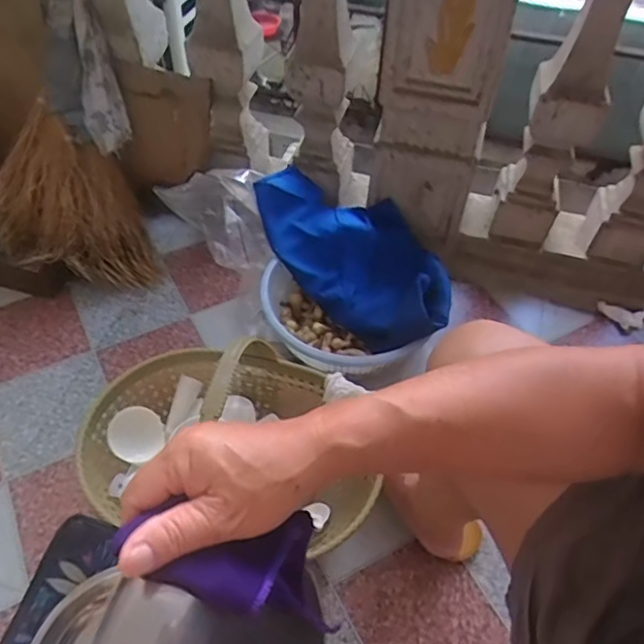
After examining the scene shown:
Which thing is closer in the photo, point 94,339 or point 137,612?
point 137,612

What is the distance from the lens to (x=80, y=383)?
3.315 ft

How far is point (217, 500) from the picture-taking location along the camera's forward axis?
32.3 centimetres

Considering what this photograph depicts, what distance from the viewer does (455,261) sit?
1.176m

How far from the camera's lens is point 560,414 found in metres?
0.379

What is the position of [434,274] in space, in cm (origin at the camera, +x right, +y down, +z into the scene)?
(20.4, -8.5, 104.1)

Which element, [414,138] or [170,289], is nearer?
[414,138]

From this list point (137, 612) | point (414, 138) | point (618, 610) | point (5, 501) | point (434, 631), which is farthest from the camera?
point (414, 138)

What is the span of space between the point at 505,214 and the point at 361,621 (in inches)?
29.78

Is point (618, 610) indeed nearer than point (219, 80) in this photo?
Yes

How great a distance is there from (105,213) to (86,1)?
15.22 inches

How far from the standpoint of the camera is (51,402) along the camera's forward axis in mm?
988

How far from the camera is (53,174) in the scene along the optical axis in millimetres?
1080

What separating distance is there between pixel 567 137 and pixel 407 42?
1.127 ft

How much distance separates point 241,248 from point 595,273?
68.5 centimetres

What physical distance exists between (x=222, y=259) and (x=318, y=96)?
0.365m

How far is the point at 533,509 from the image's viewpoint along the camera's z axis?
0.449 m

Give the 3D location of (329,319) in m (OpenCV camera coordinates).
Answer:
(0.014, -0.005, 1.083)

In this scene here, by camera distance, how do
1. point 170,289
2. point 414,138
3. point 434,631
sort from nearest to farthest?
point 434,631
point 414,138
point 170,289

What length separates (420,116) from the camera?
958 mm

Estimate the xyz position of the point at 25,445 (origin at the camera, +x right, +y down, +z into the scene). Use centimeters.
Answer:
(-48.1, 20.1, 93.5)

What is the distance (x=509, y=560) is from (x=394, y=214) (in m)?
0.768

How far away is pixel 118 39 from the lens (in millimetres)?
1096
